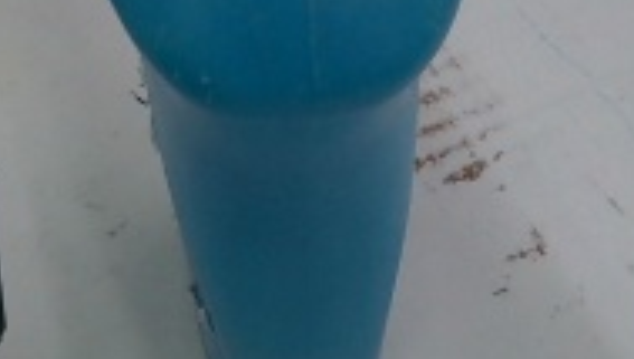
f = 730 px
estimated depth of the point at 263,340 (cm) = 14.5
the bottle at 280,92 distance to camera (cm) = 8.2
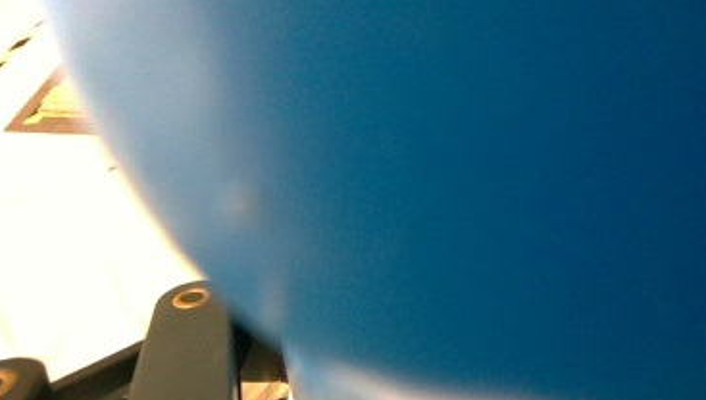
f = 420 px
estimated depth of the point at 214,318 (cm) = 7.3
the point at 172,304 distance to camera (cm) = 7.7
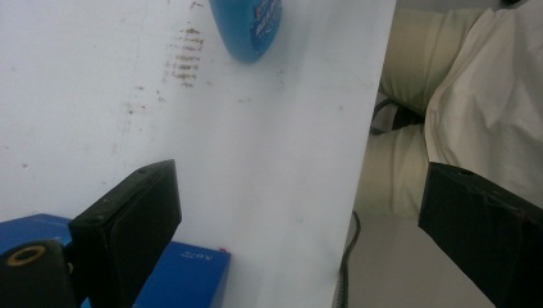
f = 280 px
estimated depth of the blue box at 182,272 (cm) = 28.0
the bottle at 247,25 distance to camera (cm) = 24.3
